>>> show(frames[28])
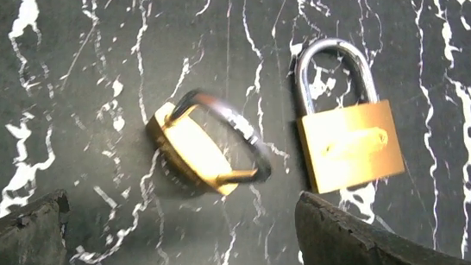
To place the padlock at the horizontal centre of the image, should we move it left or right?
left

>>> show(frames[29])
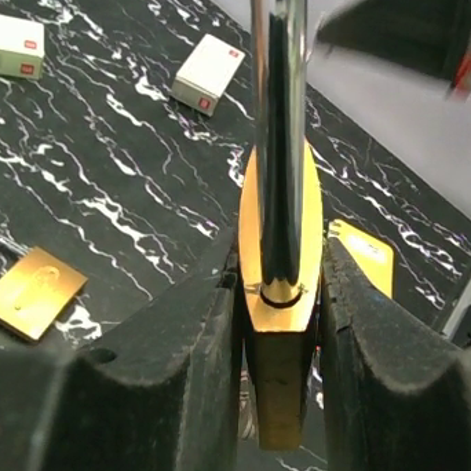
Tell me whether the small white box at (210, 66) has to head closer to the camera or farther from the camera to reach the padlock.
closer

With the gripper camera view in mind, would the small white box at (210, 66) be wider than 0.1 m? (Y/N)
N

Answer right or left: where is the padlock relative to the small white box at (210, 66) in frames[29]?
left

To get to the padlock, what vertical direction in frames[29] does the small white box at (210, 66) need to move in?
down

